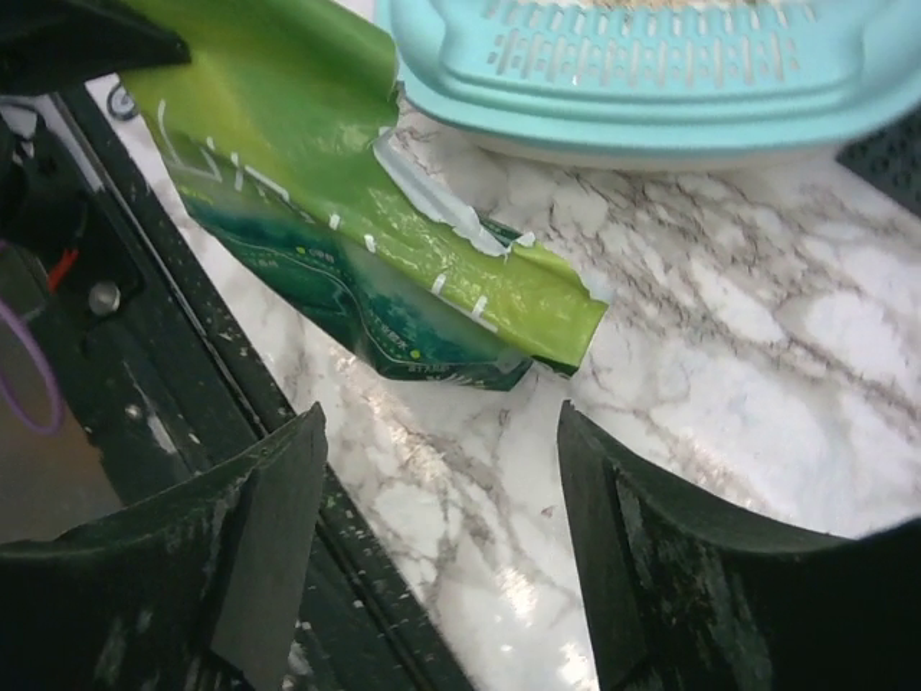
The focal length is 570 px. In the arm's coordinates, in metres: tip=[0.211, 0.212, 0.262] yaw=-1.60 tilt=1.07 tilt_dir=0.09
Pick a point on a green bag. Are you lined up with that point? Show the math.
Green bag: pixel (266, 128)
Going straight down, the gripper lands at: (533, 441)
Offset right in the image ≈ -0.076 m
Offset up in the image ≈ 0.116 m
Image right, in the arm's axes = (cos(yaw), sin(yaw)) = (cos(-1.60), sin(-1.60)) = (-0.029, -1.000)
Image up, in the arm's axes = (-sin(yaw), cos(yaw)) = (1.000, -0.029)
Move = offset right × image right + offset up × image up = -0.076 × (-0.029, -1.000) + 0.116 × (1.000, -0.029) = (0.118, 0.073) m
Goal = tip + move = (0.211, 0.212) + (0.118, 0.073) = (0.329, 0.285) m
Length of the move = √(0.118² + 0.073²) = 0.139 m
Lined up (within 0.02 m)? 0.139 ≥ 0.02, so no
